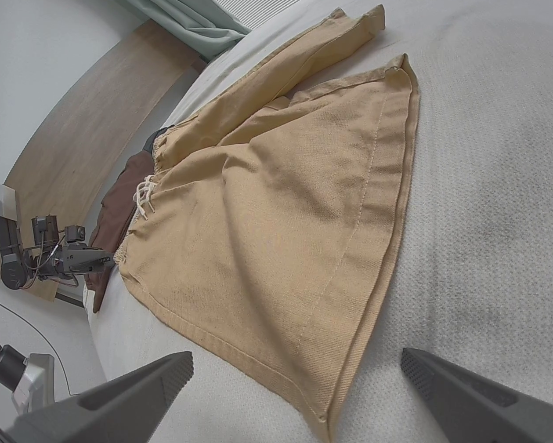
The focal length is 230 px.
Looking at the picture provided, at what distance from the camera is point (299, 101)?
217 millimetres

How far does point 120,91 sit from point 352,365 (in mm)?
1344

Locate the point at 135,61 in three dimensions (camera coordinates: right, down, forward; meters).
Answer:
(-0.740, -0.839, 0.956)

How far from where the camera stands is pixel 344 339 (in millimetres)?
80

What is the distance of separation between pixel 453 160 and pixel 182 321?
21.3 cm

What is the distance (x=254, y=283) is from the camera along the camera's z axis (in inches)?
4.88

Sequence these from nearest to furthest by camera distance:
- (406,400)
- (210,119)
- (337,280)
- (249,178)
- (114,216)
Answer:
1. (406,400)
2. (337,280)
3. (249,178)
4. (210,119)
5. (114,216)

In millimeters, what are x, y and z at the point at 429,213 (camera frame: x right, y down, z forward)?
(68, -5, 89)

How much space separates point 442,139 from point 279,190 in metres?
0.11

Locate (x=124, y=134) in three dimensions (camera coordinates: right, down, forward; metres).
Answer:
(-0.711, -0.412, 0.933)

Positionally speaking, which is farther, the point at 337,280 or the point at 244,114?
the point at 244,114

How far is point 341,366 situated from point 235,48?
1.27 metres

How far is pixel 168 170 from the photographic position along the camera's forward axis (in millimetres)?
356

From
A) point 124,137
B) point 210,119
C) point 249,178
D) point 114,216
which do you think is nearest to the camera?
point 249,178

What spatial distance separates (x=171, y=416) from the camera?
135mm

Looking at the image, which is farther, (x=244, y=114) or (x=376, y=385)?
(x=244, y=114)

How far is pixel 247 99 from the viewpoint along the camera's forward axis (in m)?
0.24

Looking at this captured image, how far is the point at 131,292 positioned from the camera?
266mm

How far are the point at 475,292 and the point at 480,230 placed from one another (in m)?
0.03

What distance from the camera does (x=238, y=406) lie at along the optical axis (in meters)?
0.10

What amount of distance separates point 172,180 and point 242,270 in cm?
22.7

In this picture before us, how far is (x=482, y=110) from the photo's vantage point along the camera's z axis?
3.48 inches

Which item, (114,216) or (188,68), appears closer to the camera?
(114,216)
